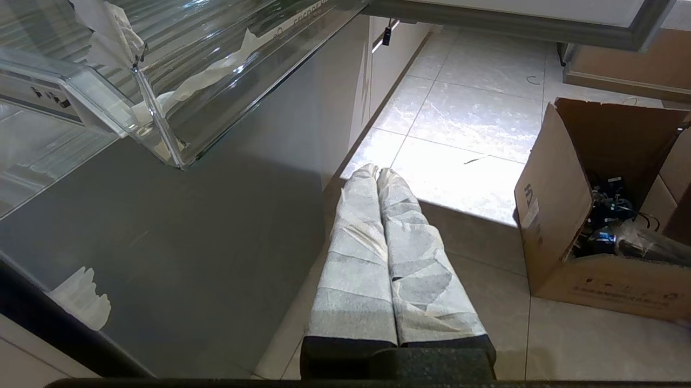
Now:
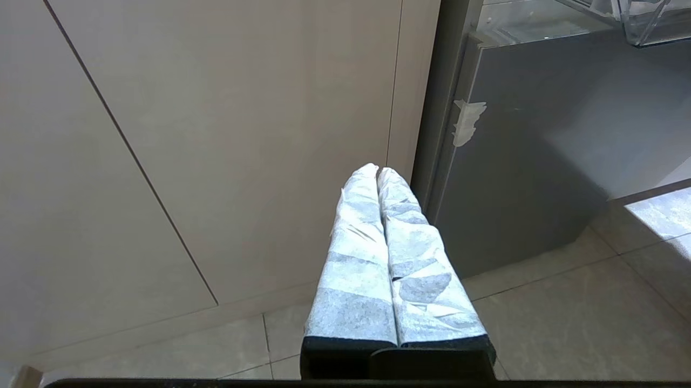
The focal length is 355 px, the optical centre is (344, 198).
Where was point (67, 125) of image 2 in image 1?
out of view
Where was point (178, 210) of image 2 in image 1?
hidden
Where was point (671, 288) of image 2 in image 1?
[641, 325]
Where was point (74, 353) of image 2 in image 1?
out of view
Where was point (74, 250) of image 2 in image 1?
out of view
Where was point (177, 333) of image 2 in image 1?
out of view
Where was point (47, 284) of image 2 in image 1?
out of view
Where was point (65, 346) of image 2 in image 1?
out of view
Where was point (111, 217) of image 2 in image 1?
out of view
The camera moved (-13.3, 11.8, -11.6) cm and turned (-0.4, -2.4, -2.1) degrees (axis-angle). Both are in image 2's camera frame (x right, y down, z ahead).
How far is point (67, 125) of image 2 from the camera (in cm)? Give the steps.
In image 1: out of view, so can't triangulate
Depth ~ 48.4 cm
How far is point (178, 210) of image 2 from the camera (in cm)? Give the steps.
In image 1: hidden, so can't triangulate
Depth ~ 65.8 cm
